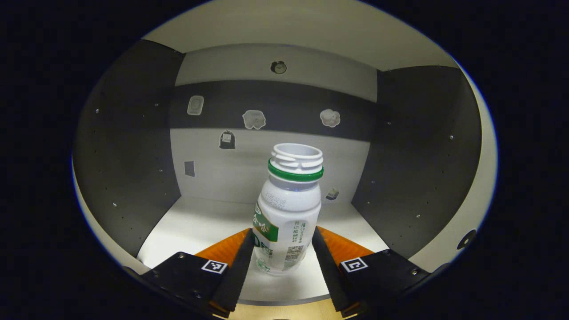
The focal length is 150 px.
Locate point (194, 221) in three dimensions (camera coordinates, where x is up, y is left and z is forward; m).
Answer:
(-0.147, 0.193, 0.241)

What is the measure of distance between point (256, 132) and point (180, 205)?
286 mm

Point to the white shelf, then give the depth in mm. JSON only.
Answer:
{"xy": [195, 226], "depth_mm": 227}

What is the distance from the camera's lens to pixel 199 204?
30.2 cm

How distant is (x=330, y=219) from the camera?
0.311m

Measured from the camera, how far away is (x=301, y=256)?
112mm

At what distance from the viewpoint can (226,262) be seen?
7.1 cm

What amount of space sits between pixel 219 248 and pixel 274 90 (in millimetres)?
292

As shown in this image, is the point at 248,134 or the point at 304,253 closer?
the point at 304,253

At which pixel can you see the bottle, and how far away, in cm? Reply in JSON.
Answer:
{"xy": [288, 213], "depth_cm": 8.3}

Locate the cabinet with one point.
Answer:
[133,146]

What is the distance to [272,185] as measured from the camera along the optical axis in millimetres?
88

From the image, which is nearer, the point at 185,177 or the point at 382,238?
the point at 382,238

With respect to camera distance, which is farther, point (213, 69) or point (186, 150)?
point (186, 150)

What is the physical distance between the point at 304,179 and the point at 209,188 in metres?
0.314

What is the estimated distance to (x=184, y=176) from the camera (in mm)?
294

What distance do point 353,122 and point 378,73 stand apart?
0.183 meters

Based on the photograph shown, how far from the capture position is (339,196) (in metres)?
0.371

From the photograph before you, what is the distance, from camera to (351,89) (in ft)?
0.843

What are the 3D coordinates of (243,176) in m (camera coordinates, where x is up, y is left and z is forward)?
(-0.037, 0.090, 0.313)
